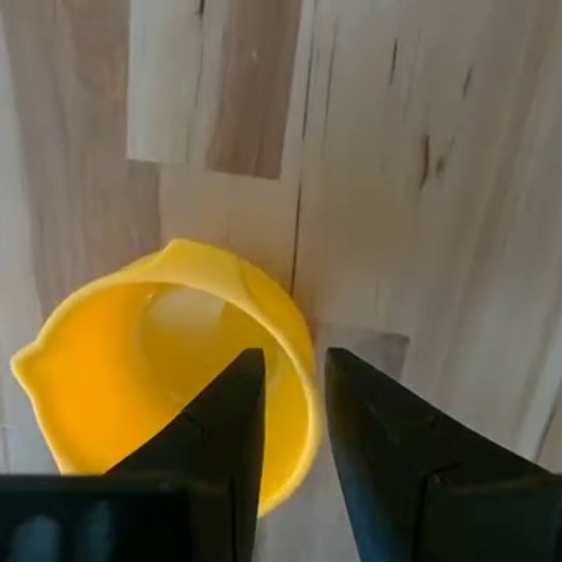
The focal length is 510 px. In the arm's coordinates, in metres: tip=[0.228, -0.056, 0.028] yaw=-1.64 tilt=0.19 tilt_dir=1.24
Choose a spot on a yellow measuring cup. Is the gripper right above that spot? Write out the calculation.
Yellow measuring cup: at (142, 375)
Going straight down, the gripper lands at: (313, 311)
Error right in the picture ≈ -0.052 m
Error up in the picture ≈ -0.024 m
Picture right, in the arm's axes = (cos(yaw), sin(yaw)) = (cos(-1.64), sin(-1.64)) = (-0.069, -0.998)
Picture up, in the arm's axes = (-sin(yaw), cos(yaw)) = (0.998, -0.069)
Move = error right × picture right + error up × picture up = -0.052 × (-0.069, -0.998) + (-0.024) × (0.998, -0.069) = (-0.020, 0.054) m
Goal = tip + move = (0.228, -0.056) + (-0.020, 0.054) = (0.208, -0.002) m
Distance to move = √((-0.020)² + 0.054²) = 0.058 m
Lined up (within 0.02 m)? 0.058 ≥ 0.02, so no
